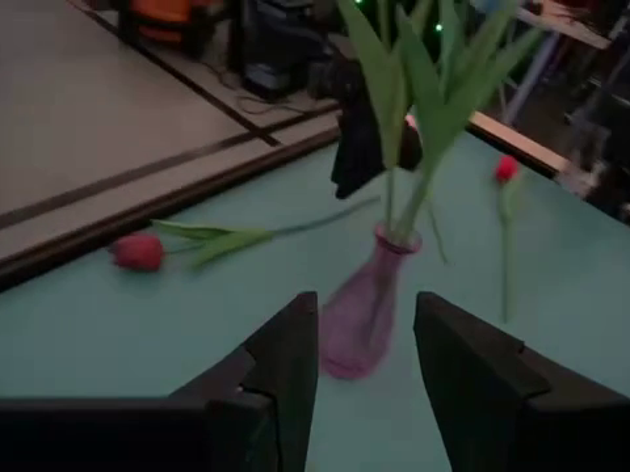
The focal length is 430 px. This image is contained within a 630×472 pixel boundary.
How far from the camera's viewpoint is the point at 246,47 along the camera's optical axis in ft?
8.067

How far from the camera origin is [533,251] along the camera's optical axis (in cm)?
55.2

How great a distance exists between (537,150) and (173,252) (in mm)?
679

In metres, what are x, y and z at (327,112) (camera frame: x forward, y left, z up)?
(2.554, -0.077, 0.743)

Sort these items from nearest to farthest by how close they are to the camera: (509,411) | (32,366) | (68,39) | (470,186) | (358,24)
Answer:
1. (509,411)
2. (358,24)
3. (32,366)
4. (470,186)
5. (68,39)

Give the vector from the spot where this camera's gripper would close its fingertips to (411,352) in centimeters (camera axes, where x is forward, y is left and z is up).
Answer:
(29.0, -7.8, -9.0)

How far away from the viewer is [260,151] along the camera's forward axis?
2.104 metres

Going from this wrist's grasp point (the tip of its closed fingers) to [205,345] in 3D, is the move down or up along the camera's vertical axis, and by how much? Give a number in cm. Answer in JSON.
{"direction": "down", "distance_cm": 7.3}

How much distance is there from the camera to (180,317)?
0.377 m

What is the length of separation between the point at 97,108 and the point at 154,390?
6.895 ft

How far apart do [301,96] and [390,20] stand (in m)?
2.507

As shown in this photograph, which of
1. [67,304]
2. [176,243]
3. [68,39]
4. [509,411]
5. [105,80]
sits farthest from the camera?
[68,39]

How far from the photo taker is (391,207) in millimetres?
283

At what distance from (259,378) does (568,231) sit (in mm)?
660

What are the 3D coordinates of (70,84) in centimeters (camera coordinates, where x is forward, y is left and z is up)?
(216.0, 122.1, 75.8)

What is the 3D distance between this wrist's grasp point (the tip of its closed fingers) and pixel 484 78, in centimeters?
19.8

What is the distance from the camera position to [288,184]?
0.550 m

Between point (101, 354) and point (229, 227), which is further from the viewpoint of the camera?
point (229, 227)

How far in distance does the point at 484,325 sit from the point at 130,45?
302.5cm

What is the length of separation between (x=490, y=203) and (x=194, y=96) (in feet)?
6.825

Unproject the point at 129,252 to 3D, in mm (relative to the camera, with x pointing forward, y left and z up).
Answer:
(388, 167, -15)

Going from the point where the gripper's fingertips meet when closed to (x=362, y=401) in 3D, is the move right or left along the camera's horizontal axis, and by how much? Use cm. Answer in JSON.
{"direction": "right", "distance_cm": 2.6}

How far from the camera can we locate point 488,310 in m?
0.458

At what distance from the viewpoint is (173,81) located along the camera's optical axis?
2.413 meters

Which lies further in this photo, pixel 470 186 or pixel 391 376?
pixel 470 186

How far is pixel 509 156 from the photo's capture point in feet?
2.210

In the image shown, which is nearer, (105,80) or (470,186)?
(470,186)
